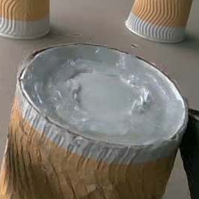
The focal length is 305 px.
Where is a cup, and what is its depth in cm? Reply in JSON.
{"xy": [89, 178], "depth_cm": 7.5}
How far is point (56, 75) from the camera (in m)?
0.094
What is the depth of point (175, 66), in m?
0.294
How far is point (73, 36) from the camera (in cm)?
31.5
